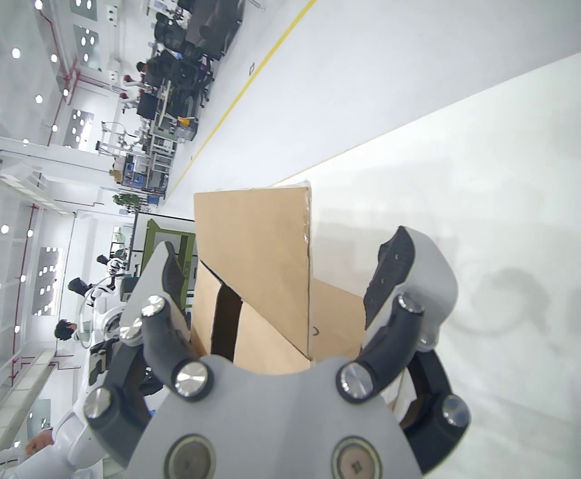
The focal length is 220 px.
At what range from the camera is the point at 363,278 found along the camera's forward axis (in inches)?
11.87

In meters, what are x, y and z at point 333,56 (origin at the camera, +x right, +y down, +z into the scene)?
(0.324, -1.069, 1.271)

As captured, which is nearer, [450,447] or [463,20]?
[450,447]

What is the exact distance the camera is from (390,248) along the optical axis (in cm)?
9.6

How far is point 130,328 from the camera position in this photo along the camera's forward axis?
75mm

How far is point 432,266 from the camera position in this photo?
0.260 ft

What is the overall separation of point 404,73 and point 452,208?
100.1cm

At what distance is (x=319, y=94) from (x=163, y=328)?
1580mm

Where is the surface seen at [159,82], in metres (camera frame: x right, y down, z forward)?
(-2.065, -2.529, 3.548)

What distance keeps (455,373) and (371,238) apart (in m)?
0.17

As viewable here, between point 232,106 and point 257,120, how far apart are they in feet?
2.92

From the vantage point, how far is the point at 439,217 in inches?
8.99

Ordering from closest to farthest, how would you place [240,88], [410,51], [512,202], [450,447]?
[450,447]
[512,202]
[410,51]
[240,88]

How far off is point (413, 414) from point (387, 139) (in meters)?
0.31

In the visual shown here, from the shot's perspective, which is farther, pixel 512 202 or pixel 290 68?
pixel 290 68

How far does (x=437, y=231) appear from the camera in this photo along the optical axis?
229mm

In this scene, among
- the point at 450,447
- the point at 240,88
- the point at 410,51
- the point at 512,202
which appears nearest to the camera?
the point at 450,447

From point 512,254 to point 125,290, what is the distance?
50.0 cm

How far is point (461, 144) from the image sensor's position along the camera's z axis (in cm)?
21.5

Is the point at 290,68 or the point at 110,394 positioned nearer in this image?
the point at 110,394

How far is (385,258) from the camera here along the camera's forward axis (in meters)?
0.10

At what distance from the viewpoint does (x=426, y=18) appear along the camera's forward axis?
0.81 metres

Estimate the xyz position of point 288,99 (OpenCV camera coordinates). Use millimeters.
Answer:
(59, -1012, 1632)
